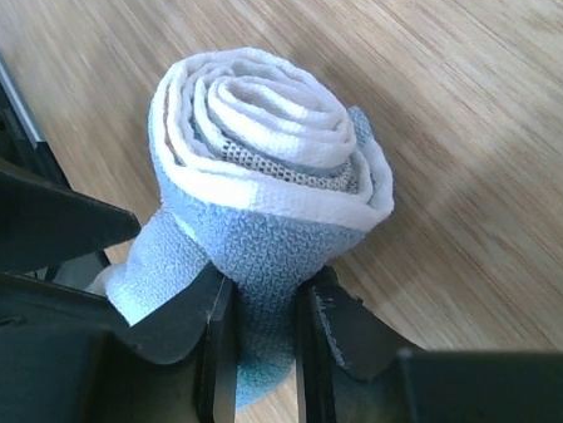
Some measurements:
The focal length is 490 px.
[request] the depth at the point at (161, 291)?
[reply] About 5.4 inches.
[request] Straight-line distance, the point at (161, 291) to the point at (188, 73)?
[reply] About 2.4 inches.
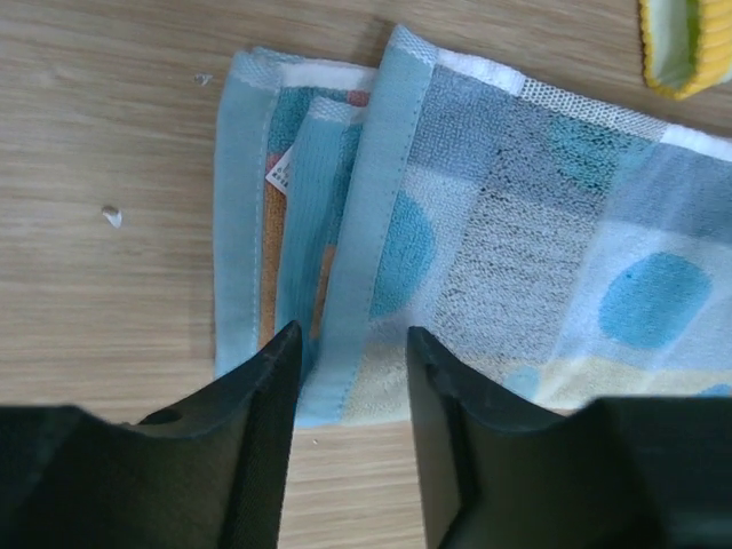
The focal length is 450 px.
[request] the depth at the point at (419, 372)?
[reply] About 4.2 inches.
[request] Straight-line distance, the point at (63, 100) to the point at (411, 464)?
[reply] About 8.7 inches.
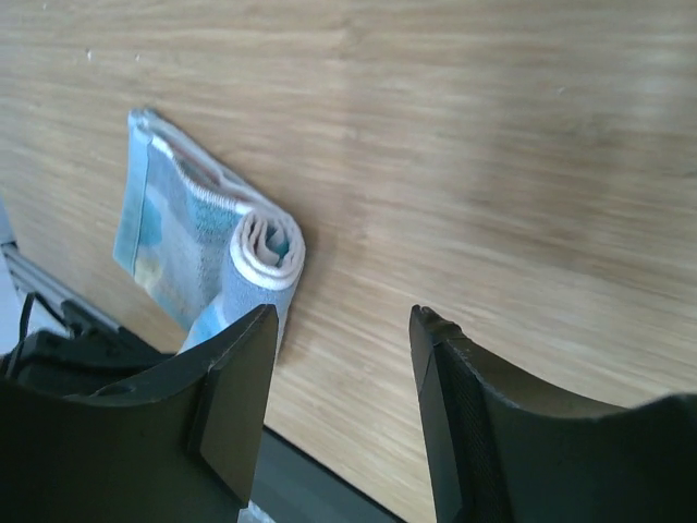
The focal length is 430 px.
[request] the depth at the point at (228, 372)?
[reply] About 3.5 inches.
[request] Straight-line distance, the point at (7, 264) to the point at (404, 451)?
[reply] About 27.6 inches.
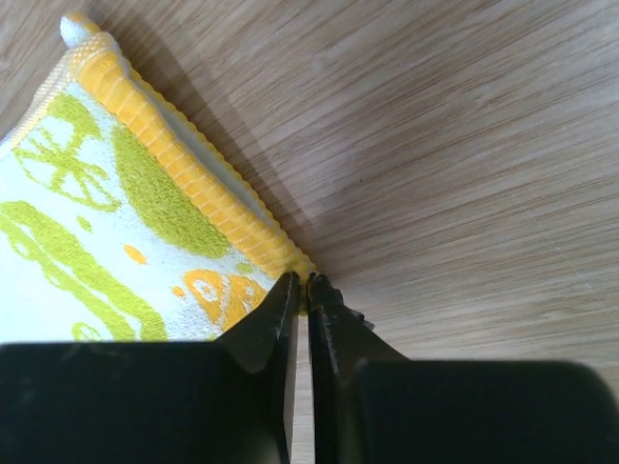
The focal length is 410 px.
[request] the depth at the point at (85, 283)?
[reply] About 7.8 inches.
[request] Straight-line distance, the point at (342, 268) to the point at (508, 79)?
[reply] About 3.0 inches.
